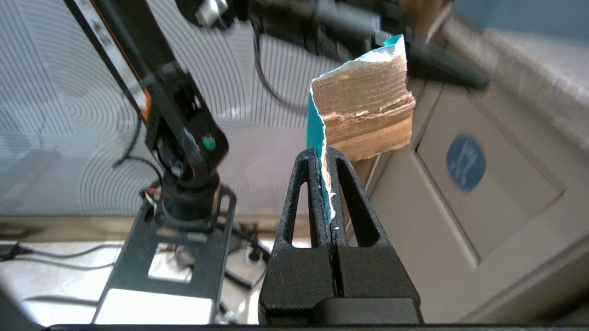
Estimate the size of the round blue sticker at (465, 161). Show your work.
Real size ≈ 10.2 cm
Endpoints: (455, 138), (476, 186)
Size in the image = √((476 − 455)² + (186 − 138)²) = 52 px
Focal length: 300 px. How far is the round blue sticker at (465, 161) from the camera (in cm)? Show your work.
Depth = focal length × real size / size in the image = 300 × 10.2 / 52 = 58.8 cm
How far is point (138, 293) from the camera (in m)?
0.425
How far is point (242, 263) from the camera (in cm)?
106.1
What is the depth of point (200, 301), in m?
0.434
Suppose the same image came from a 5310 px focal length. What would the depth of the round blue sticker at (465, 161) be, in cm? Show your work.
Depth = focal length × real size / size in the image = 5310 × 10.2 / 52 = 1041.6 cm
